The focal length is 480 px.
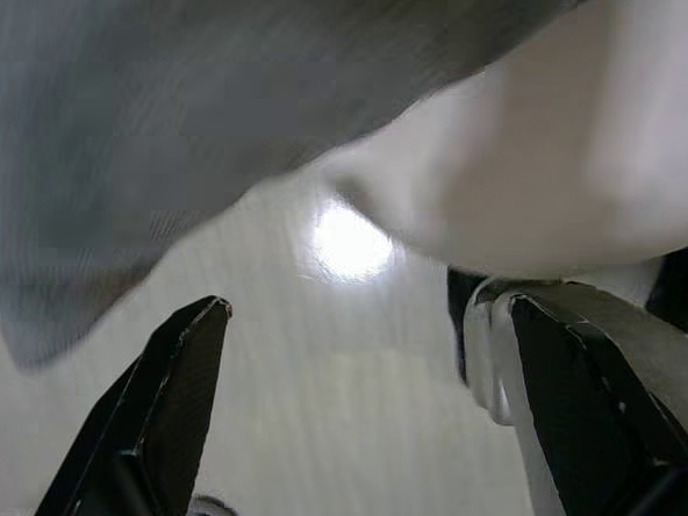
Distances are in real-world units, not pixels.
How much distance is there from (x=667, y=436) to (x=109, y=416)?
0.271 ft

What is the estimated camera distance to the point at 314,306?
1.902 ft

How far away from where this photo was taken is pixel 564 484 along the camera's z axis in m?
0.088

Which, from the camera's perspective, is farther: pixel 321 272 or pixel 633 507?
pixel 321 272

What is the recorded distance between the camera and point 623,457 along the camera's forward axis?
70mm

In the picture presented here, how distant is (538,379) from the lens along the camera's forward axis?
101 millimetres

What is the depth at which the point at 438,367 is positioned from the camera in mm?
576

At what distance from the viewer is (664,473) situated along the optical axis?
65 mm

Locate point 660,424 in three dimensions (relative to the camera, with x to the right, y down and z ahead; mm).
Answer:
(47, 25, 70)

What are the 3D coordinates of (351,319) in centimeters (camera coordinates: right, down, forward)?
(0.9, 7.4, 57.8)

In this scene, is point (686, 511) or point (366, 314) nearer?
point (686, 511)

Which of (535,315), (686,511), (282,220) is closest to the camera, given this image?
(686,511)

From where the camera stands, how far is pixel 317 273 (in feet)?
1.876

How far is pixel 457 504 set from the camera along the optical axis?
0.604 m

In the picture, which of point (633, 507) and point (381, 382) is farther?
point (381, 382)

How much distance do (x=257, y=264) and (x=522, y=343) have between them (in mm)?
488

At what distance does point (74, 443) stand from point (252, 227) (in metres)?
0.509

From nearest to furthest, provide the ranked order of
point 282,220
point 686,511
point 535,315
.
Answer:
point 686,511 < point 535,315 < point 282,220

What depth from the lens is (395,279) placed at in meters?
0.562

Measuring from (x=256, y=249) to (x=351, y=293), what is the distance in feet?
0.416

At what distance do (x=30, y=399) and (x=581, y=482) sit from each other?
738 millimetres

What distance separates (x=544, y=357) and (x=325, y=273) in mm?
477

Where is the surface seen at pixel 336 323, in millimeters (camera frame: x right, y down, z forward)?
(-9, 80, 581)
